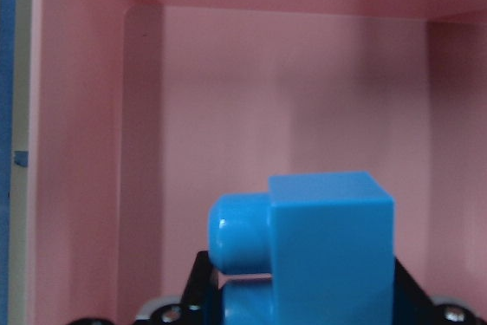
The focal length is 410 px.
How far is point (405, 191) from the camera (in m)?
0.293
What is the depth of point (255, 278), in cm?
14.0
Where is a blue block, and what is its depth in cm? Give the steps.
Location: (318, 232)
Endpoints: (210, 250), (392, 250)
Span in the image = 392 − 210 = 182 px
Real span ≈ 5.9 cm
Depth = focal length × real span ÷ span in the image = 410 × 5.9 ÷ 182 = 13.3 cm
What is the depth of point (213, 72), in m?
0.271
